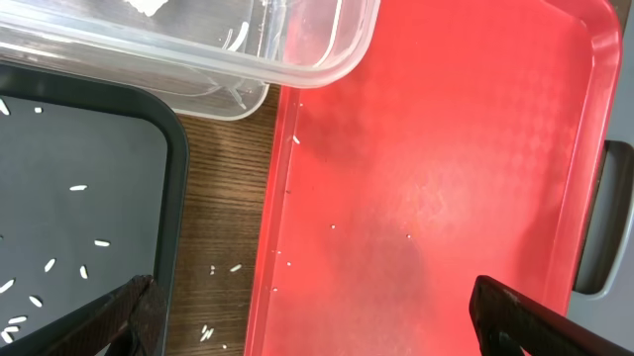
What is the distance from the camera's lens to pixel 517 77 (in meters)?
0.254

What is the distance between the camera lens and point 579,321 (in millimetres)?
303

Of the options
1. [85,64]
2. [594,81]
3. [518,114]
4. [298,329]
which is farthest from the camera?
[594,81]

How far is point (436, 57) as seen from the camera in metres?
0.223

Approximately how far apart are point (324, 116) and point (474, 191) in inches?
5.45

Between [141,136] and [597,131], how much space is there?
0.363 m

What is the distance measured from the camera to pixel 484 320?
3.42 inches

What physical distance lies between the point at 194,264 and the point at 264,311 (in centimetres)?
5.2

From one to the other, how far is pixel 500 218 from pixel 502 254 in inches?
1.31

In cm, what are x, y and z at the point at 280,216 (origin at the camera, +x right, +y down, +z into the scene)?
(-2.2, 2.2, 19.4)

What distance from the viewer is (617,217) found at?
293mm

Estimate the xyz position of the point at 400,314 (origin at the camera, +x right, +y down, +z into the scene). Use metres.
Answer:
(0.062, 0.102, 0.239)

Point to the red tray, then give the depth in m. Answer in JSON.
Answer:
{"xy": [436, 168], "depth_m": 0.234}

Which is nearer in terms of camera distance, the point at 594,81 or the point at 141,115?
the point at 141,115

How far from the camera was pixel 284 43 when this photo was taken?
0.566ft

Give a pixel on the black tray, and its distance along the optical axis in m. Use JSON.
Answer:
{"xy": [90, 188], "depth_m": 0.156}

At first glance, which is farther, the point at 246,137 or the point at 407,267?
the point at 407,267

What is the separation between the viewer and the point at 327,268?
210mm

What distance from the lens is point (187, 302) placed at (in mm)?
182
